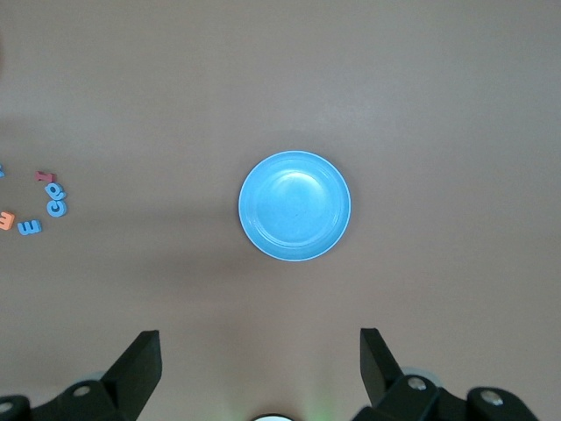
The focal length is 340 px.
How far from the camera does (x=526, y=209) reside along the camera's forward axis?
618 millimetres

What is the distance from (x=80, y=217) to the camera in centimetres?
63.3

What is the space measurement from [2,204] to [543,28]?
1.010 m

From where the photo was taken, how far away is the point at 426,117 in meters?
0.593

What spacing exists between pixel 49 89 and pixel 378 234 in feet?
2.121

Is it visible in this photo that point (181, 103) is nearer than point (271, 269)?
Yes

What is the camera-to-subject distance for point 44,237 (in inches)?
25.25

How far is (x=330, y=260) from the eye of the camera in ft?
2.102

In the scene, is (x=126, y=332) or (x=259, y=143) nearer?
(x=259, y=143)

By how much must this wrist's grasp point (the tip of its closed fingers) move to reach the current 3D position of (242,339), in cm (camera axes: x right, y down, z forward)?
(-6.9, 19.4, 50.8)

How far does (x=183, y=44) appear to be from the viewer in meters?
0.579

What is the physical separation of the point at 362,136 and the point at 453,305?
1.220 feet

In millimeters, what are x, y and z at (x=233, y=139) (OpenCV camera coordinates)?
(-87, -130, 605)

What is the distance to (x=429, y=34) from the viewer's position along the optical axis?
570 millimetres

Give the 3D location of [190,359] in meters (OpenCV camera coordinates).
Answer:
(-0.185, 0.297, 0.680)

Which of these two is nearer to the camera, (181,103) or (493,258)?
(181,103)

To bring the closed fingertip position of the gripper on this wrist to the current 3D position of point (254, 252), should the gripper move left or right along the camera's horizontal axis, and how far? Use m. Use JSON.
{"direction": "left", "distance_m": 0.042}

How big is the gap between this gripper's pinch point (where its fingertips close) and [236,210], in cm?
47.3

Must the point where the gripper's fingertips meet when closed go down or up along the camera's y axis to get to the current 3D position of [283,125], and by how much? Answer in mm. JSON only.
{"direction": "up", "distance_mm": 212}

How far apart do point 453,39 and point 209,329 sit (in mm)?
688

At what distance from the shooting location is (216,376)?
686 millimetres

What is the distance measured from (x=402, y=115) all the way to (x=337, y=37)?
0.575 ft

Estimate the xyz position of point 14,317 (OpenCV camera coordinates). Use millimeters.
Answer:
(-535, 210, 671)

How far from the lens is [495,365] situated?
673mm

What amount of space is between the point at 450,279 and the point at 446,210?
134 millimetres
